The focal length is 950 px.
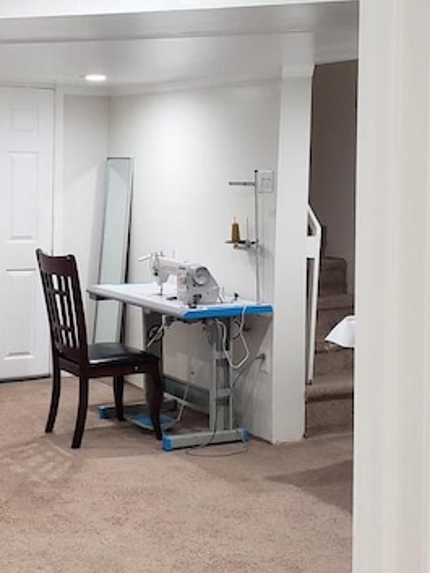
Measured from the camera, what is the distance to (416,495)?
1.28m

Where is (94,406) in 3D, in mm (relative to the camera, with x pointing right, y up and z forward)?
(-790, -784, 6198)

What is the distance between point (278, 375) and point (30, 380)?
217 centimetres

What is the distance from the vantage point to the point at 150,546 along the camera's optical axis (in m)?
3.98

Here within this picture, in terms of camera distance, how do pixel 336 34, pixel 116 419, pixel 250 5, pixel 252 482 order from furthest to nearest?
pixel 116 419, pixel 252 482, pixel 336 34, pixel 250 5

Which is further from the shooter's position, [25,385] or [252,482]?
[25,385]

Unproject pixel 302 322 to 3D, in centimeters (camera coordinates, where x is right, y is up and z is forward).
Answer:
(48, -20, 547)

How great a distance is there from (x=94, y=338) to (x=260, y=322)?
175 cm

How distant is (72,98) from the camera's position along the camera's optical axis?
6822 millimetres

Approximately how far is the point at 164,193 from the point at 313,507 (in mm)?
2716

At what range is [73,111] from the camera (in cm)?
684

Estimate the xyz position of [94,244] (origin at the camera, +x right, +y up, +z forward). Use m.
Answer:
(-0.90, 0.32, 7.01)

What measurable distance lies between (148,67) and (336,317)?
6.78 ft

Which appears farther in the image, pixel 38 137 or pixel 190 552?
pixel 38 137

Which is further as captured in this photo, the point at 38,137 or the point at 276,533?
the point at 38,137

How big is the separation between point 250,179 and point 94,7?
10.1 ft

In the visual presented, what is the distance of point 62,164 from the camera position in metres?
6.78

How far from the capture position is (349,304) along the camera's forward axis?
6.15 m

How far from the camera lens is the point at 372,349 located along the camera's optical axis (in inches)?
53.0

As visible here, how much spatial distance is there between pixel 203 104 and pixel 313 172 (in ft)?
5.15

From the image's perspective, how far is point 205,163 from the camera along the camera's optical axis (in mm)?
6061

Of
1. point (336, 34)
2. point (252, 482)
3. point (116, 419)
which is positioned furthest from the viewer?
point (116, 419)

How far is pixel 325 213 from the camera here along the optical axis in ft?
23.4
